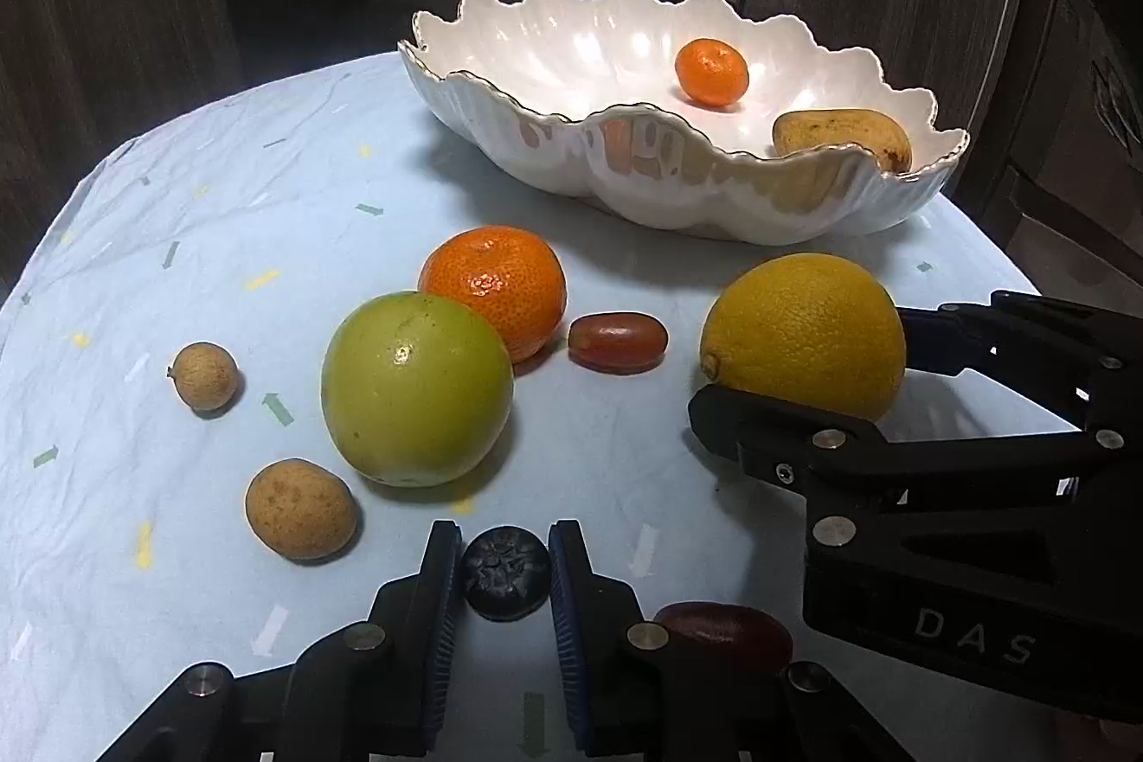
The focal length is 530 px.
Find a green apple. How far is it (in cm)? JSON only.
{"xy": [416, 370], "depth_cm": 11.4}
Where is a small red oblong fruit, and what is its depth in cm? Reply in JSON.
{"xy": [623, 342], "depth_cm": 15.7}
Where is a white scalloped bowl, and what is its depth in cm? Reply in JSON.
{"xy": [565, 89], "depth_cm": 28.7}
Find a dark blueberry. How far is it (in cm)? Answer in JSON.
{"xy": [508, 561], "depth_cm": 11.4}
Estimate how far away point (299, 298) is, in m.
0.19
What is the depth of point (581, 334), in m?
0.16
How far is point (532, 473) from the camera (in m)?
0.14
